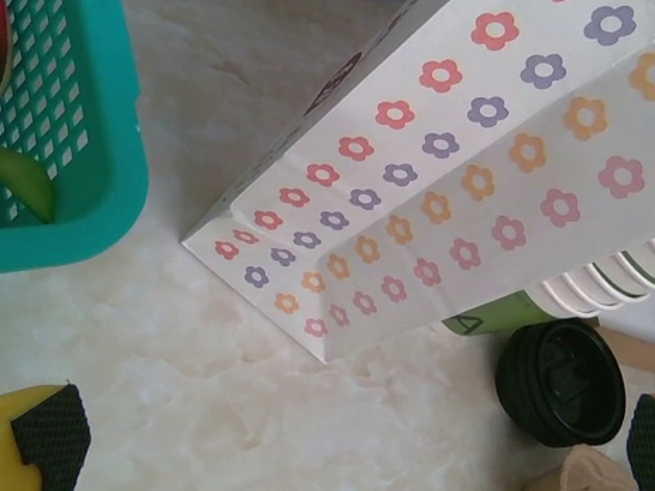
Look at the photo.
Relative to the camera, the point at x=443, y=380 sits at a depth of 38.7 cm.
In the real scene, the point at x=257, y=130 and the point at x=383, y=333 are separated by 16.9 cm, point to point.
In this image, the depth of the point at x=82, y=343 is roughly 27.2 cm.
From the lens, the point at x=353, y=196 is about 24.4 cm away.
From the point at x=443, y=380 to the point at x=82, y=343 it is 23.3 cm.
The point at x=270, y=257 has a depth from the camera of 29.9 cm.
The point at x=383, y=333 has a depth from the camera of 28.9 cm.
The real-world distance between the point at x=270, y=257 and the point at x=353, y=196 is approximately 7.4 cm.
